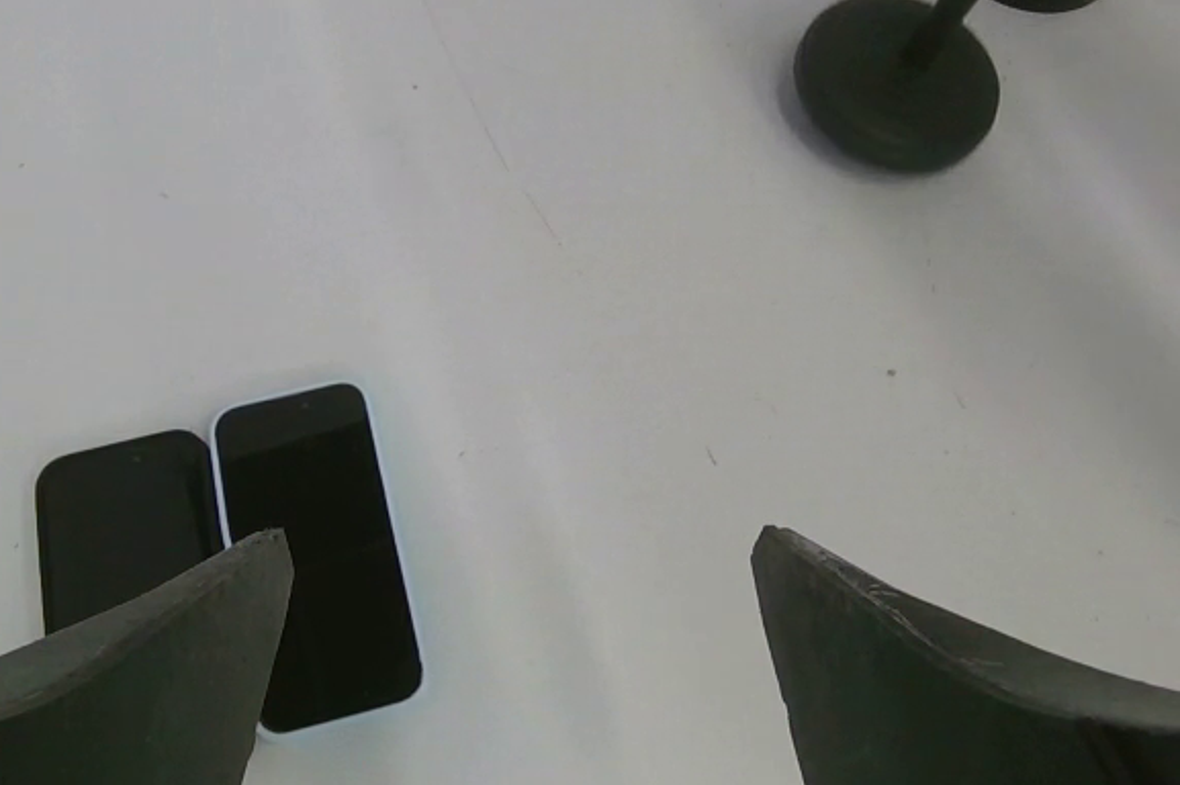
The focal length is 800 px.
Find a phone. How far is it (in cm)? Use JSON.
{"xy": [295, 458], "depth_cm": 36.1}
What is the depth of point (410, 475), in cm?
37.0
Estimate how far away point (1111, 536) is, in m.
0.37
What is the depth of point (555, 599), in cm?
35.4
